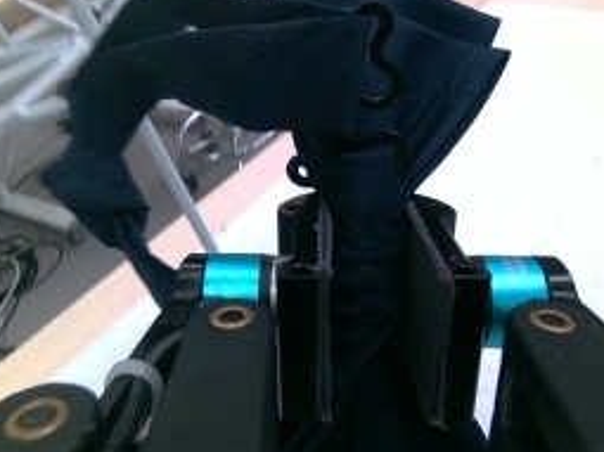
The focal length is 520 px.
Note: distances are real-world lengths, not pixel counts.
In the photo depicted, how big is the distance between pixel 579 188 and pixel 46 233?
156.0cm

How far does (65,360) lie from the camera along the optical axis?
362mm

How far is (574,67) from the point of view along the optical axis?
0.432 meters

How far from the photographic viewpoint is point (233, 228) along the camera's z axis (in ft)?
1.293

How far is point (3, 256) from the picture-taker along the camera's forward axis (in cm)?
150.4

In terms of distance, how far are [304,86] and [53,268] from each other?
1.529 metres

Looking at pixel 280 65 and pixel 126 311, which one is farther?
pixel 126 311

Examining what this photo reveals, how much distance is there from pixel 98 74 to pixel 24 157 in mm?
2135

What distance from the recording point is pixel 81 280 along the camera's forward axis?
138.6 centimetres

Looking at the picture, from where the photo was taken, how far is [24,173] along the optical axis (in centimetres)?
186.7

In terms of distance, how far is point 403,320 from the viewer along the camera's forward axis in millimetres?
93

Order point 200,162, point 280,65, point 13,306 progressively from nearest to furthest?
point 280,65 < point 13,306 < point 200,162

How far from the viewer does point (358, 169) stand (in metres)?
0.095

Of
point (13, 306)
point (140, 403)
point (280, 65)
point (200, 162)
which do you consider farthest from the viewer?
point (200, 162)

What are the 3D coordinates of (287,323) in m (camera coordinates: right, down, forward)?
(-0.002, 0.015, 0.081)

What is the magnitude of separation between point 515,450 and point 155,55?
8.3 centimetres

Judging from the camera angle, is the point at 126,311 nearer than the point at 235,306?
No

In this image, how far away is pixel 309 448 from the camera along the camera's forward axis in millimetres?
80

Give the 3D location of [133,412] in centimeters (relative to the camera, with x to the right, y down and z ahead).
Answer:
(-2.0, 2.2, 6.2)

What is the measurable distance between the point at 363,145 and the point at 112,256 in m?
1.431

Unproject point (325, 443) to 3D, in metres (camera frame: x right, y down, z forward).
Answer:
(0.004, 0.034, 0.081)

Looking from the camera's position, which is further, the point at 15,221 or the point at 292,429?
the point at 15,221

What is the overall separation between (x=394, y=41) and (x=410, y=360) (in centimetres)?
5.9
